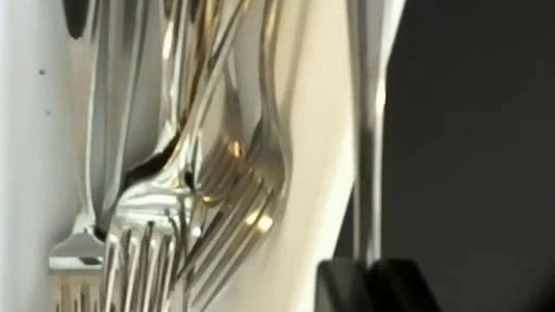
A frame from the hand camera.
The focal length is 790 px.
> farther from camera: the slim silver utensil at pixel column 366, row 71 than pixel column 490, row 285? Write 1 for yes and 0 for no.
0
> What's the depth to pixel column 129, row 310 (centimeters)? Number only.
25.9
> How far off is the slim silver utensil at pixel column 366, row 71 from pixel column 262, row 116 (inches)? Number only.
2.3
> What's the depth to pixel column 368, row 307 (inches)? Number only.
5.7
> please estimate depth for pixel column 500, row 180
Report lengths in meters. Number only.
0.281
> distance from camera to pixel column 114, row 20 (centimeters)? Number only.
21.8
